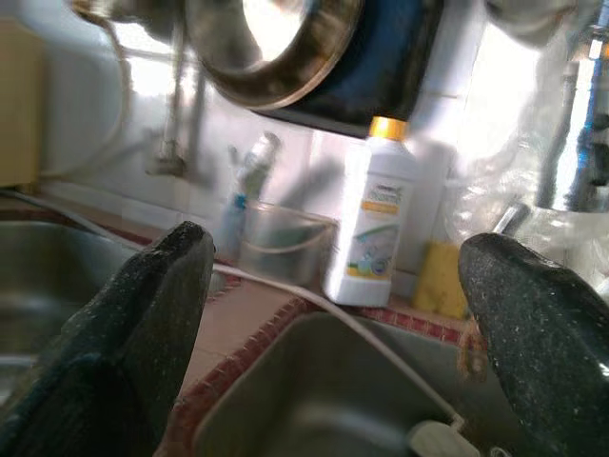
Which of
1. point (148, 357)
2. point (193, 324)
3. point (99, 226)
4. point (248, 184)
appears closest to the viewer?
point (148, 357)

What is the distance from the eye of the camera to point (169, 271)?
72 mm

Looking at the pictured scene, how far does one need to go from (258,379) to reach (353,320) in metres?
0.144

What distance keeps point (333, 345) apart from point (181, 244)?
0.401 m

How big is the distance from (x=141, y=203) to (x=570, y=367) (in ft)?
2.191

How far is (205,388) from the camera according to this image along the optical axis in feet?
0.873

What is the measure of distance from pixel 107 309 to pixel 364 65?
1.501 ft

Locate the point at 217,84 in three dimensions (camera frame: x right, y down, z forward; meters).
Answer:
(-0.123, -0.194, 0.536)

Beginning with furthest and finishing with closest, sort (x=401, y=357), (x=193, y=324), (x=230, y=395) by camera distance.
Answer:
1. (x=401, y=357)
2. (x=230, y=395)
3. (x=193, y=324)

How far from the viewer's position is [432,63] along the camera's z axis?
19.05 inches

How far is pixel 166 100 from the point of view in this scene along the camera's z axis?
60.6 centimetres

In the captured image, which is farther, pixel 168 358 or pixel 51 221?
pixel 51 221

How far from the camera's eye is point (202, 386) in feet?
0.879

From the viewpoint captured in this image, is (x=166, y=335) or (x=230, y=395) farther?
(x=230, y=395)

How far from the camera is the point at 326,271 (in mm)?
476

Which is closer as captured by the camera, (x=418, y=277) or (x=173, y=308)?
(x=173, y=308)

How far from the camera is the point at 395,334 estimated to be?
1.462 feet

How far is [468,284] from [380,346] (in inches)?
14.10

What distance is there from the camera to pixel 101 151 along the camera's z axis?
0.658 meters

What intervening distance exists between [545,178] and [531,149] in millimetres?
91

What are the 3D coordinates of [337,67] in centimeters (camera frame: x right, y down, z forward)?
(3.9, -18.9, 46.5)

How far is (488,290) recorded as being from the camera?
89 mm

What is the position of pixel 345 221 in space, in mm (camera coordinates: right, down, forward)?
(47, -2, 446)
